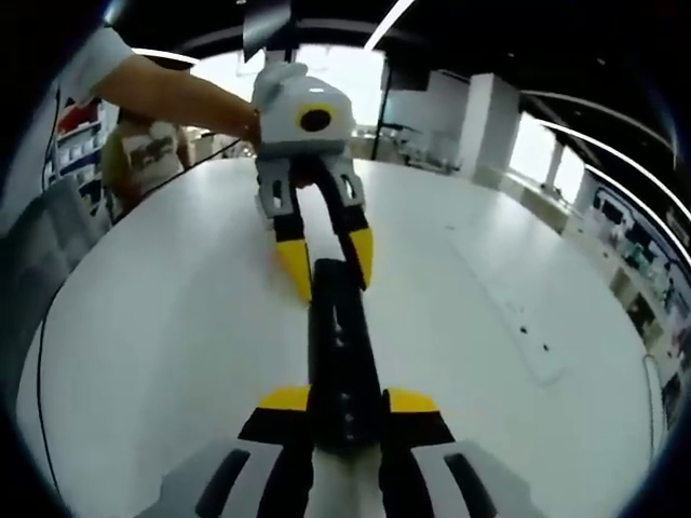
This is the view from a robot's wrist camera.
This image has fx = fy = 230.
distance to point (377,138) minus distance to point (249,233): 133.1cm
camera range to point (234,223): 27.0cm
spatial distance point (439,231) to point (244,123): 30.0cm
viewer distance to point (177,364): 12.0cm
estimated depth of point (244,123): 18.8cm
